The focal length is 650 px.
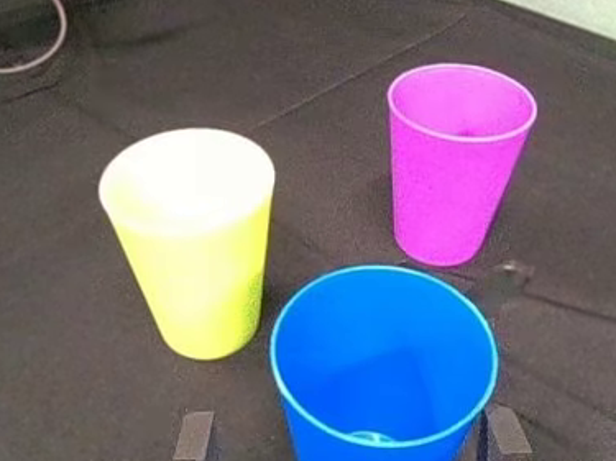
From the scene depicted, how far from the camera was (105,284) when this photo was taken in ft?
1.017

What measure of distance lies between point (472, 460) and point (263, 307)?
112 millimetres

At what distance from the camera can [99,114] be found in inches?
16.59

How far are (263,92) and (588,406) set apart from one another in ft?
0.935

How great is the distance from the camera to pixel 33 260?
1.056 feet

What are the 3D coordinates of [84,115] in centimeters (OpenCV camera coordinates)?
(-14.5, -7.5, 42.0)

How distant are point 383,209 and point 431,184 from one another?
2.78 inches

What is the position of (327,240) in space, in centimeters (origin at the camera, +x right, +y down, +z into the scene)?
(1.0, 0.5, 33.4)

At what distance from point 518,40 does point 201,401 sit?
1.261 feet

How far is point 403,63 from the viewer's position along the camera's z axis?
476 millimetres

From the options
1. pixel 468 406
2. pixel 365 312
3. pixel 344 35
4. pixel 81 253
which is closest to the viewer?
pixel 468 406

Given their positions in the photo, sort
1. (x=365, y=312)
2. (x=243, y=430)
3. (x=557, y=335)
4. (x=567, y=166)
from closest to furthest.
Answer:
(x=365, y=312)
(x=243, y=430)
(x=557, y=335)
(x=567, y=166)

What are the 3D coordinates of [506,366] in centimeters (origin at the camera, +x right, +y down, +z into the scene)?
(8.5, 5.8, 27.6)

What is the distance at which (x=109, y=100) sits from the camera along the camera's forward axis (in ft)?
1.423

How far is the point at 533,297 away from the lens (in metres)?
0.305

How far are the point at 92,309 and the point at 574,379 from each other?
0.215 m

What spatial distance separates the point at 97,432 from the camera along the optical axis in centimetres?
25.1

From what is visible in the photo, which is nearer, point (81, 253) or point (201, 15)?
point (81, 253)

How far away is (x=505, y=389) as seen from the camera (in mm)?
267

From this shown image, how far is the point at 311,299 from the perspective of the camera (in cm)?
20.1

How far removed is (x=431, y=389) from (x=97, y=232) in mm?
198

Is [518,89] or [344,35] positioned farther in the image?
[344,35]

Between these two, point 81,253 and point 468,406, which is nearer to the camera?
point 468,406
